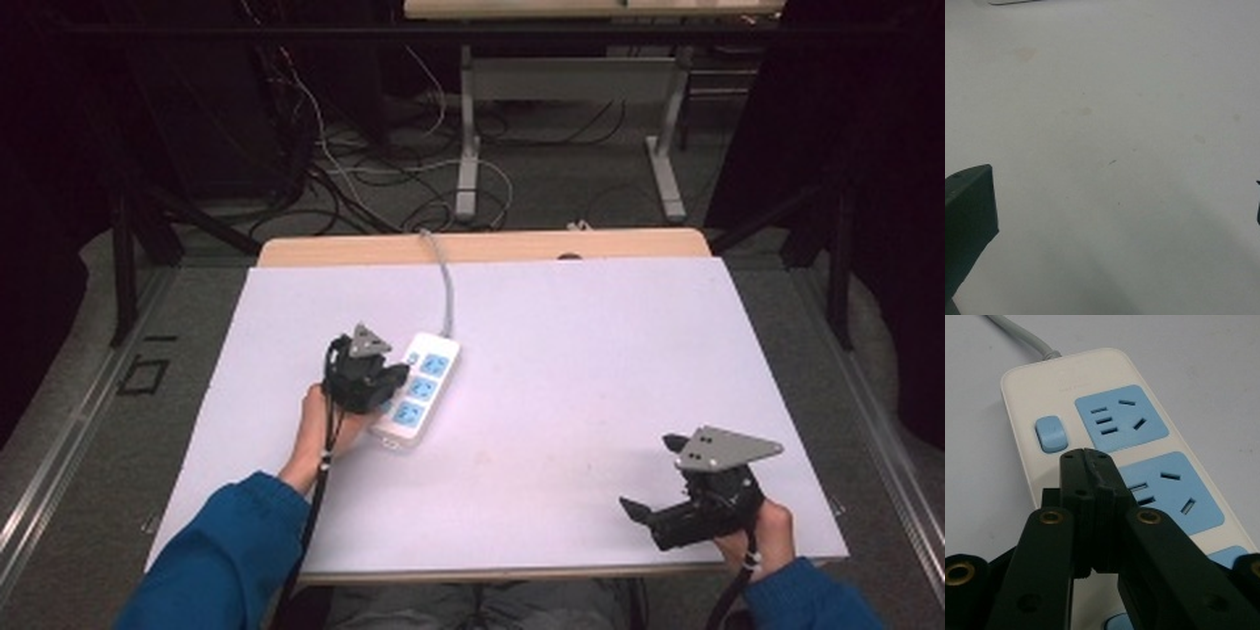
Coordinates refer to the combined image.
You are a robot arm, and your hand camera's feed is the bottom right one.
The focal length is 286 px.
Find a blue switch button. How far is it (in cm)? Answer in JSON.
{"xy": [1050, 433], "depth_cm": 12.5}
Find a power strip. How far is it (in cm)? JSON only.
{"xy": [1093, 427], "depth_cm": 12.8}
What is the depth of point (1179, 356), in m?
0.20
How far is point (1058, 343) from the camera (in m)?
0.21
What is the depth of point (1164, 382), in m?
0.18
